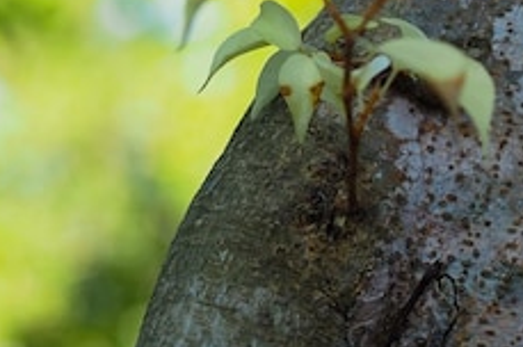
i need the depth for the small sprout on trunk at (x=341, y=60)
90.6 cm
